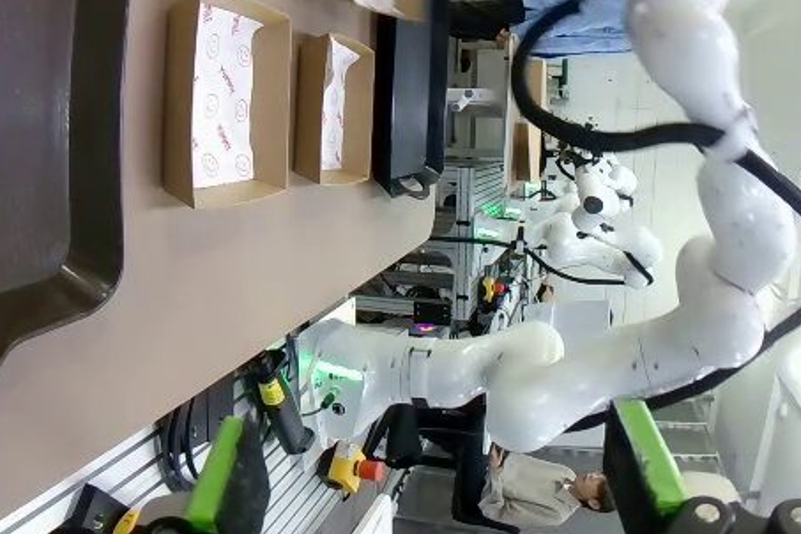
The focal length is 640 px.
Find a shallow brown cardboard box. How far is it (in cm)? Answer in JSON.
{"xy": [317, 50], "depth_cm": 57.4}
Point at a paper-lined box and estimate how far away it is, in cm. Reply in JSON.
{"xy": [227, 129], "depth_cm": 46.6}
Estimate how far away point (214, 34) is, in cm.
43.7
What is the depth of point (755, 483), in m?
3.970
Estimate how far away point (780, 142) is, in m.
4.146
